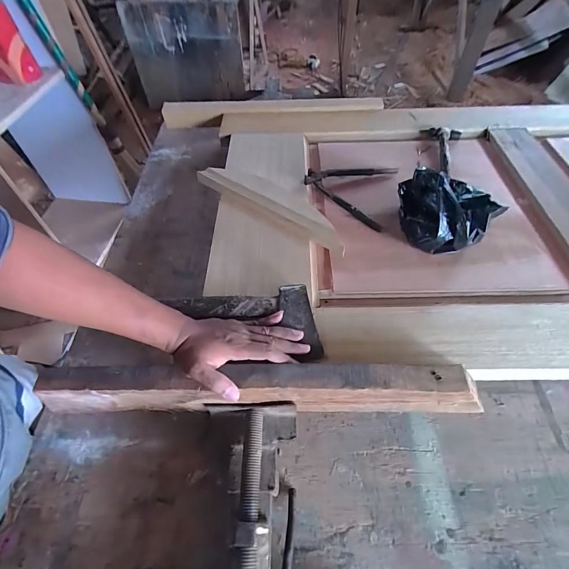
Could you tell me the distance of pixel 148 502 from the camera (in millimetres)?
485

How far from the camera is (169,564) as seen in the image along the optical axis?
0.44 metres

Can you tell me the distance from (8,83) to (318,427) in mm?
1841

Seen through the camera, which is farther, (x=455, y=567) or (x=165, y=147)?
(x=165, y=147)

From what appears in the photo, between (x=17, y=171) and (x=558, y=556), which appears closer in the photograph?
(x=558, y=556)

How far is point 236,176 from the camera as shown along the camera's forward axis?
70.3 cm

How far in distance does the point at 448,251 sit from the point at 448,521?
41.4 centimetres

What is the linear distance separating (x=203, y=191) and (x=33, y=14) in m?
1.22

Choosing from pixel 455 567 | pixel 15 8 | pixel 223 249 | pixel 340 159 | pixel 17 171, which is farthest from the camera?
pixel 17 171

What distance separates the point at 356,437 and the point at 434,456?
11.6 centimetres

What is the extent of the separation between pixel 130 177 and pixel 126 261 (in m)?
1.38

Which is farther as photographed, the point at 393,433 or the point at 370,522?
the point at 393,433

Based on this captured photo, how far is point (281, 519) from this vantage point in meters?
0.47

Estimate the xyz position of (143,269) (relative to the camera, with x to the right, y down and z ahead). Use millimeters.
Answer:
(-312, -33, 750)

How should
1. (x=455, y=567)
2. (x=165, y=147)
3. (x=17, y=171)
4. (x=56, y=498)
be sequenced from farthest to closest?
(x=17, y=171) > (x=165, y=147) > (x=56, y=498) > (x=455, y=567)

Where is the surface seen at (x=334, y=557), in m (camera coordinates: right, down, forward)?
(0.065, 0.354, 0.438)

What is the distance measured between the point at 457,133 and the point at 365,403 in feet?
2.46

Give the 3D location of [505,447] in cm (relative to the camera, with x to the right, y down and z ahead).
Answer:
(33.4, 24.6, 51.1)

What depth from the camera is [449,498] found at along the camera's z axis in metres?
0.47

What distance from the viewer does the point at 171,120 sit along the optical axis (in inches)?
41.36

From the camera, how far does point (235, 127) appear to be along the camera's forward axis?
989mm

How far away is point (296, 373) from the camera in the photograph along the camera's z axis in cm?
46.4

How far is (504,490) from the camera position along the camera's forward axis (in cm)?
47.6
